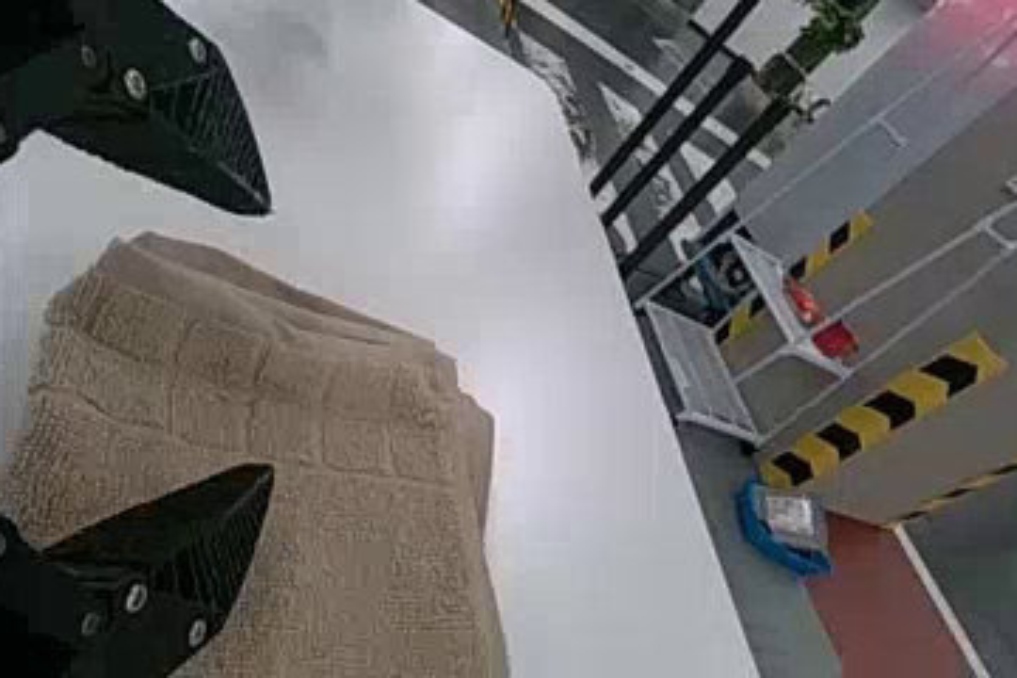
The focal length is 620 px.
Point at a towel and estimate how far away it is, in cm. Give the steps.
Location: (210, 371)
Edges: (15, 456), (490, 456)
Size in pixels = 490 - 15 = 475 px
Actual size ≈ 20.7 cm
Depth = focal length · actual size / size in pixels = 620 · 20.7 / 475 = 27.0 cm
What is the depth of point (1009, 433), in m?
2.025
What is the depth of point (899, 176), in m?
2.097
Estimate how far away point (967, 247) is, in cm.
184.9
